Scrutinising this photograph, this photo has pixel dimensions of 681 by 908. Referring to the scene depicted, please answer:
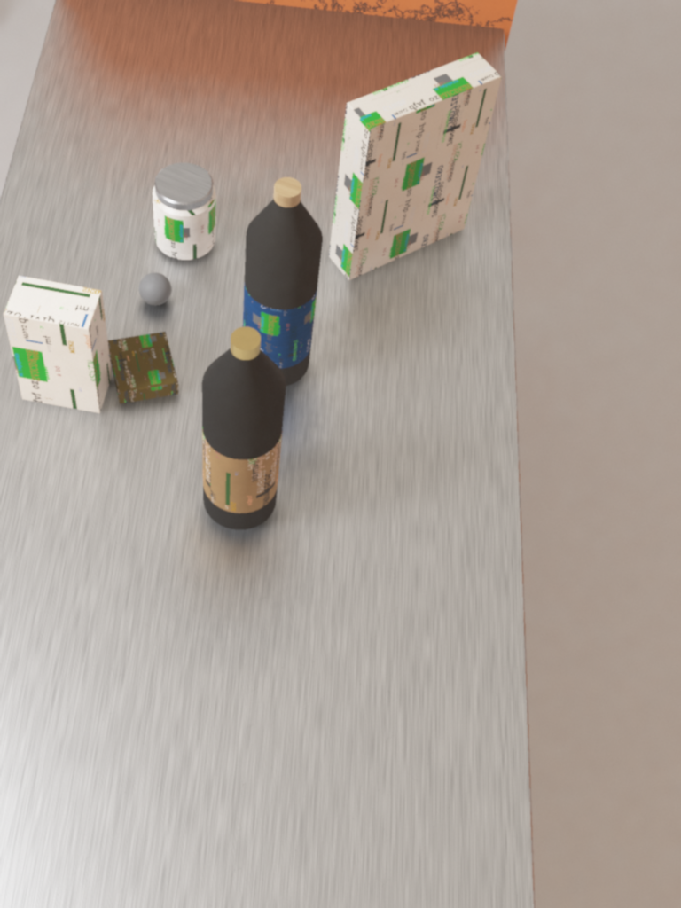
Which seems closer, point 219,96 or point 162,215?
point 162,215

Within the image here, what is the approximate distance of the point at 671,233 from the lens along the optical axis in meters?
2.787

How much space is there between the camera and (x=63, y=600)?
139.4cm

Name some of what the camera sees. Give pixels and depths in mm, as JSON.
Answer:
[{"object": "bottle", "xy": [283, 278], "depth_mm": 1404}]

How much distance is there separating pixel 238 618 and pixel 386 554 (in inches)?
7.58

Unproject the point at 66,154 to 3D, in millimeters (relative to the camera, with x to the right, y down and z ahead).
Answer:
(-392, -429, 1770)

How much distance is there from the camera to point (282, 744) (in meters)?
1.326

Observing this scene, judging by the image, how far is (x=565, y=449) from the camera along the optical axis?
2.441m

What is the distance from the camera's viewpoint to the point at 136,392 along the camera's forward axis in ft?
5.032

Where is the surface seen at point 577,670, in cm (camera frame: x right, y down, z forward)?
(42.0, 38.4, 218.4)

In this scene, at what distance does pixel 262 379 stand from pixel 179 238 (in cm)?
45.9

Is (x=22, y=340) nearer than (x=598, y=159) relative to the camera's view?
Yes

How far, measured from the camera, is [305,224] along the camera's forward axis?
54.13 inches

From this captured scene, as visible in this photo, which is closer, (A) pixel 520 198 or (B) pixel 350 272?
(B) pixel 350 272

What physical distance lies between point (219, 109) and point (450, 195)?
410 mm

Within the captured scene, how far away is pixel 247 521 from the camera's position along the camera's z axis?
1449mm

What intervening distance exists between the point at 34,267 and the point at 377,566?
2.053ft

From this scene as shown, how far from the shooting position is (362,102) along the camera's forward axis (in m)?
1.482
